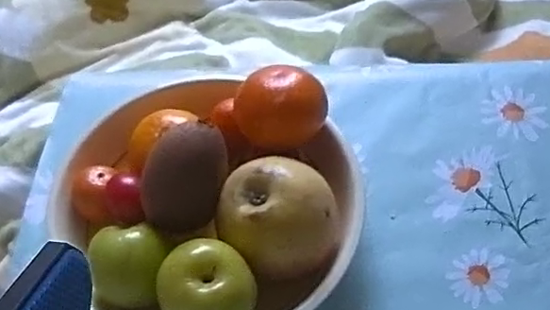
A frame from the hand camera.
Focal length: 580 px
Operator: If a crop box centered on the orange near column 281, row 106 were slid until it was centered on the kiwi, would it slide left or right?
(1) left (2) right
Robot: 1
Operator: When passing the kiwi over to the big yellowish pear-looking fruit near column 276, row 216, does the object travel leftward in the photo?
(1) no (2) yes
Robot: 1
